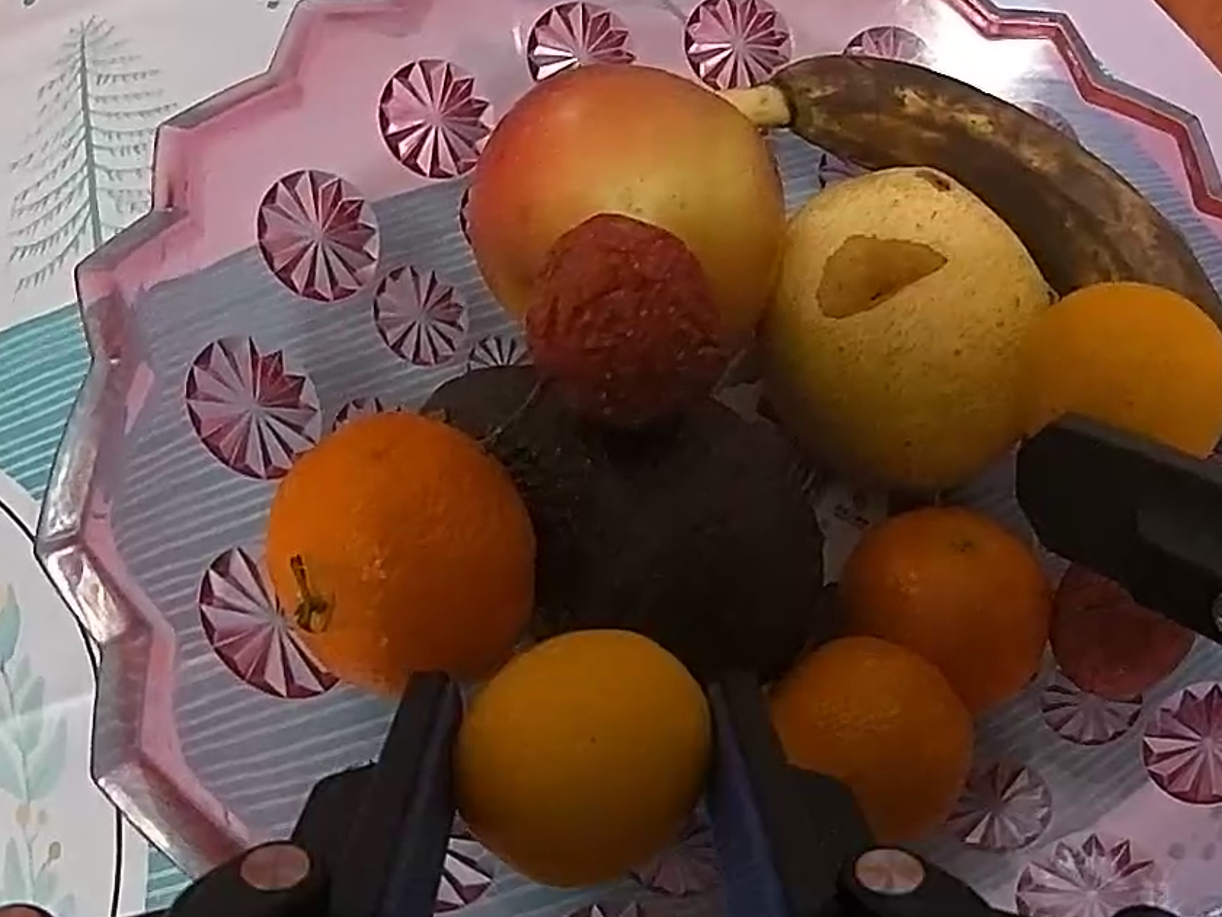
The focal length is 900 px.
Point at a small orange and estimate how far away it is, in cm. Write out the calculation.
Position in the image: (399, 536)
Opposite edges: (269, 574), (531, 526)
Apparent span = sqrt((531 - 269)**2 + (574 - 526)**2) = 266 px
True span ~ 3.9 cm
Distance from the camera = focal length * true span / apparent span = 900 * 3.9 / 266 = 13.2 cm
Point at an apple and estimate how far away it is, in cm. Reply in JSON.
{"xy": [642, 143], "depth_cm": 15.1}
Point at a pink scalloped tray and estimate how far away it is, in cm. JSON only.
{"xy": [294, 287], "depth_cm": 17.4}
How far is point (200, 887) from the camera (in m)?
0.073
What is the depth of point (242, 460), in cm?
15.4
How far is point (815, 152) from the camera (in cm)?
22.1
